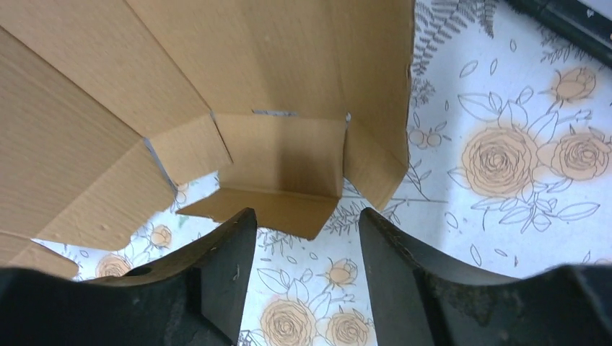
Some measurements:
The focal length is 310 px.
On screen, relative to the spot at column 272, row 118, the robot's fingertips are lower.
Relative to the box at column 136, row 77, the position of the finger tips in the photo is lower.
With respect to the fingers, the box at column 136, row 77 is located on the left.
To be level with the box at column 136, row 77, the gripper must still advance 7 cm.
